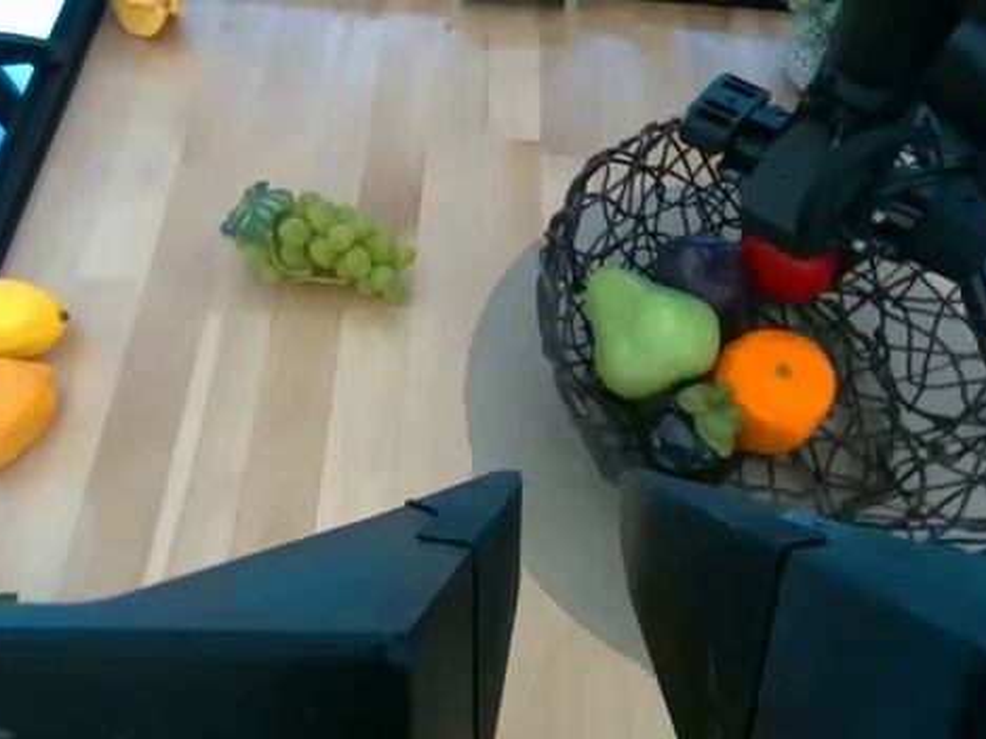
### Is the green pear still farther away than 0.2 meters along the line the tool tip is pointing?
Yes

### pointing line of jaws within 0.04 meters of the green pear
No

